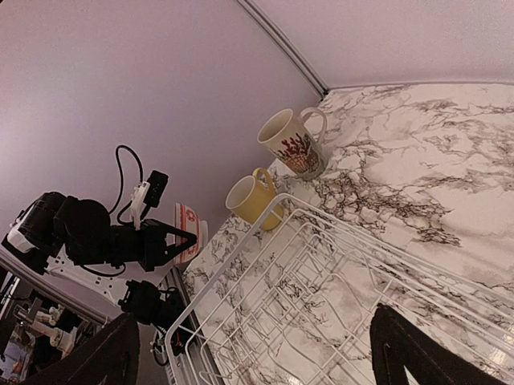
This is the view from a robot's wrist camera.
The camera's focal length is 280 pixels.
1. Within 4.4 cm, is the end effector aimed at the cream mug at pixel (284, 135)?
no
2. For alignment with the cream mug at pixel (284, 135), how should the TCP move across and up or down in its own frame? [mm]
right: 65 mm and down: 42 mm
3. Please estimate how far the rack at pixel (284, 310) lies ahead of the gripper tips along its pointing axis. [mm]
225 mm
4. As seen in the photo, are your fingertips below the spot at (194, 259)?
yes
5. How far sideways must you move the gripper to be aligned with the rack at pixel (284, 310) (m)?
right: 0.055 m
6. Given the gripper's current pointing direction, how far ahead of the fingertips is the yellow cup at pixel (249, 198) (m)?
0.395 m
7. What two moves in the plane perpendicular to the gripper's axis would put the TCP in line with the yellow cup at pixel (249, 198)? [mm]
left: 1 mm and down: 151 mm
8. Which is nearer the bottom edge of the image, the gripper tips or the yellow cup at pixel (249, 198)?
the gripper tips
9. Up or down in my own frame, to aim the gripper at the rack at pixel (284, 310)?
down
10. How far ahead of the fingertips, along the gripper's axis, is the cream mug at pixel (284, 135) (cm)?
43.7 cm
